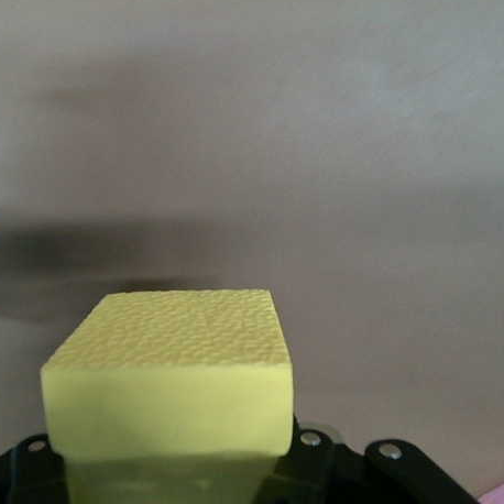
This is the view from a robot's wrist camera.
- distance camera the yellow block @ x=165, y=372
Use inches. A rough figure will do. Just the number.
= 4
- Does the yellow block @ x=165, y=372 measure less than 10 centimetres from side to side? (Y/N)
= Y
